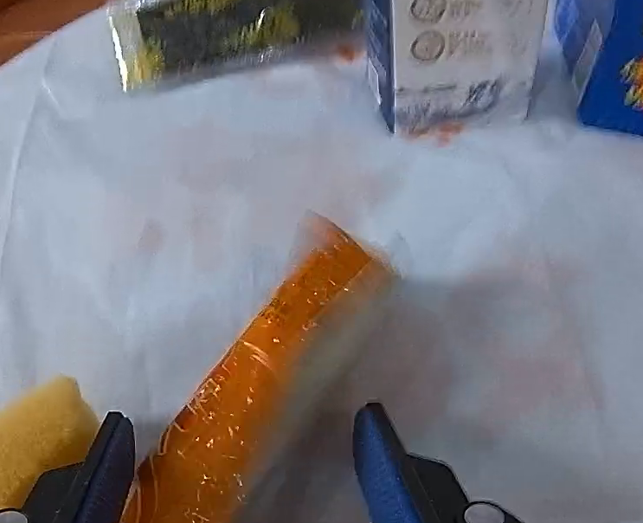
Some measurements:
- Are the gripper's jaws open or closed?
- The gripper's jaws are open.
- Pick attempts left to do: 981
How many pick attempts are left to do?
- 981 pick attempts
- Range to the white cloth @ (591, 326)? No need to be exact. Say it as you would aloud.
- five inches
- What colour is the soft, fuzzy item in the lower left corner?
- The soft, fuzzy item is yellow.
- Tell me which of the point at (261, 90) and the orange wrapper @ (236, 421) sits nearer to the lens.
- the orange wrapper @ (236, 421)
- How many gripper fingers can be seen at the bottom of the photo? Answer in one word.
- Two
